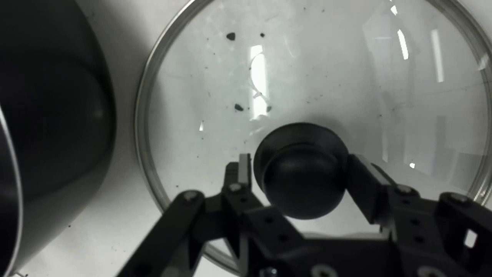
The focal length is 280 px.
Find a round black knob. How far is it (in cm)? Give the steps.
Pixel: (300, 164)
Edge pixels: (295, 217), (303, 123)
Apparent size = √((303 - 295)² + (217 - 123)²) = 94 px
True size ≈ 5.4 cm
Depth = focal length · true size / apparent size = 280 · 5.4 / 94 = 16.1 cm
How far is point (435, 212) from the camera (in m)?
0.118
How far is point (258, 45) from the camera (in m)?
0.192
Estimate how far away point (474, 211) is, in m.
0.109
